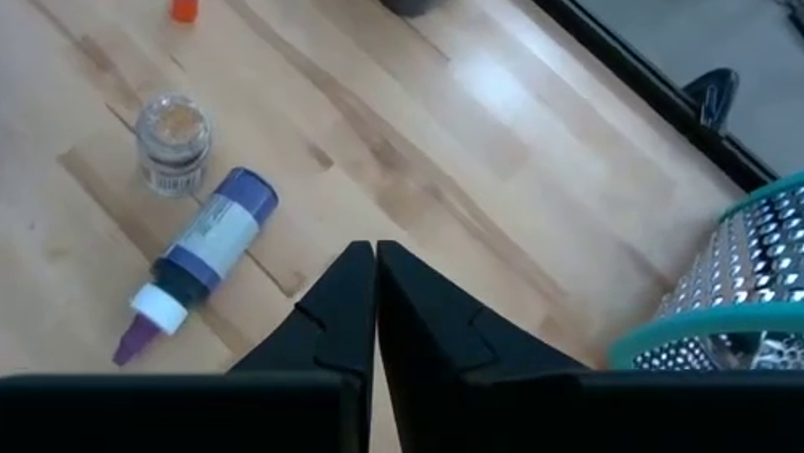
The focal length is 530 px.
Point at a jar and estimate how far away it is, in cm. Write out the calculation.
Location: (171, 128)
Edges: (137, 145), (210, 145)
Apparent size = 210 - 137 = 73 px
Actual size: about 3.7 cm
Depth = focal length * actual size / apparent size = 530 * 3.7 / 73 = 26.9 cm
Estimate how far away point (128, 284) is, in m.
0.290
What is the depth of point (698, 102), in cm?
46.6
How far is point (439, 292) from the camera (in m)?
0.080
